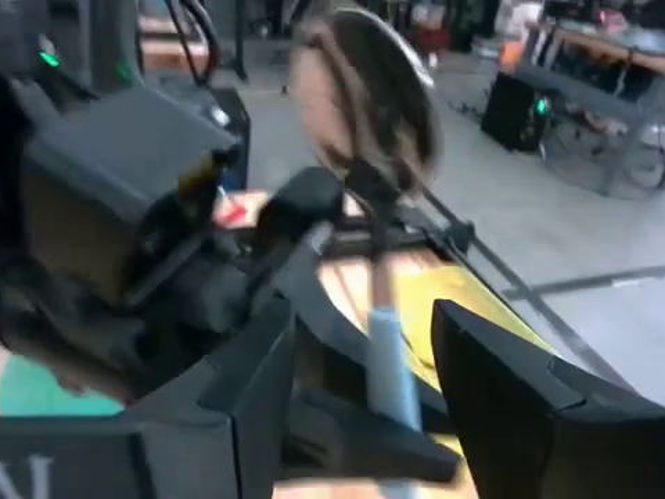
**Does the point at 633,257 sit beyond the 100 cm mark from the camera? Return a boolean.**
true

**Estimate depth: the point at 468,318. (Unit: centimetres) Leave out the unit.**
9.4

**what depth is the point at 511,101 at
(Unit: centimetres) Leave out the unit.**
330.0

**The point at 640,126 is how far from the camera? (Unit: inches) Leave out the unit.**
107.3

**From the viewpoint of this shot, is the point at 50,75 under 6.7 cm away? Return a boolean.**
false

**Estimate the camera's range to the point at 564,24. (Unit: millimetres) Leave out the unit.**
3285

